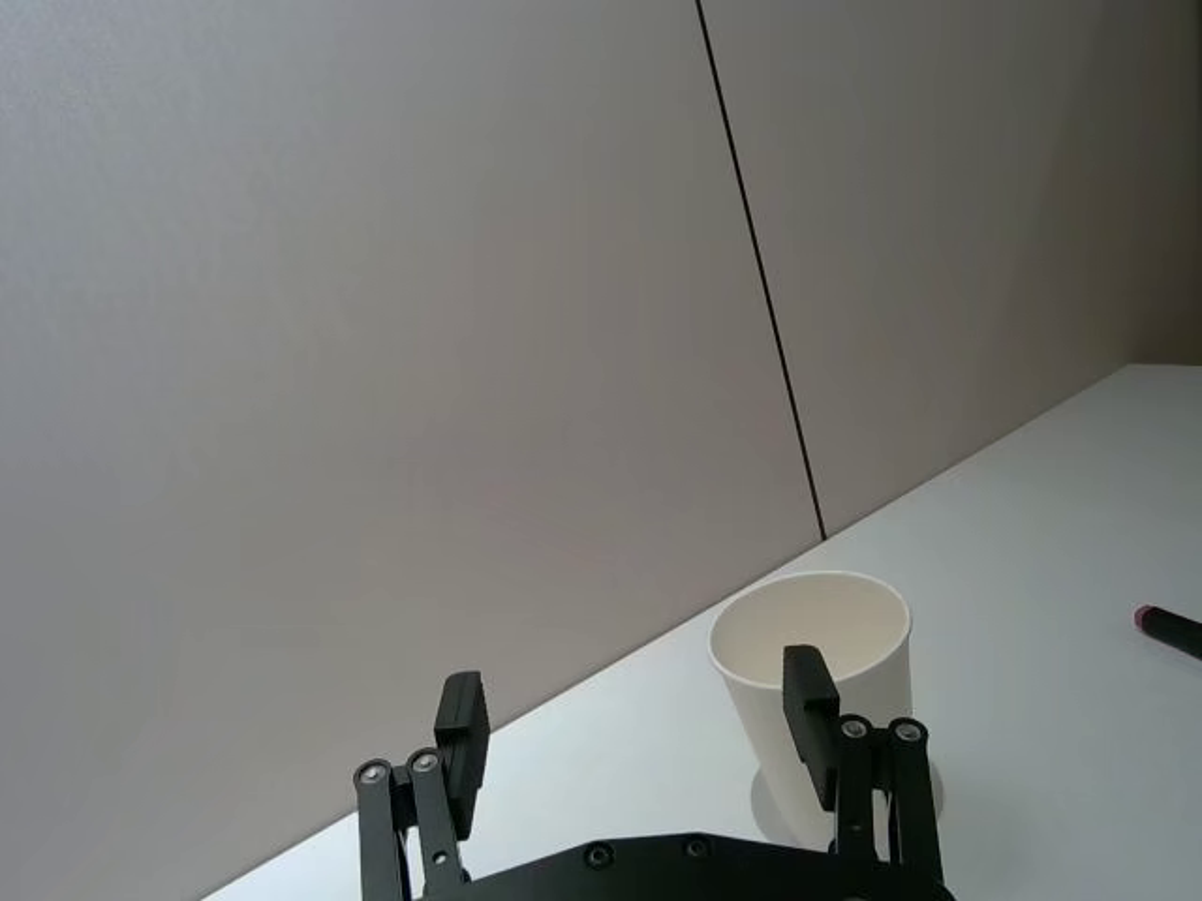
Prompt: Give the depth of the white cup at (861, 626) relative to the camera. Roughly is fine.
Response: 35 cm.

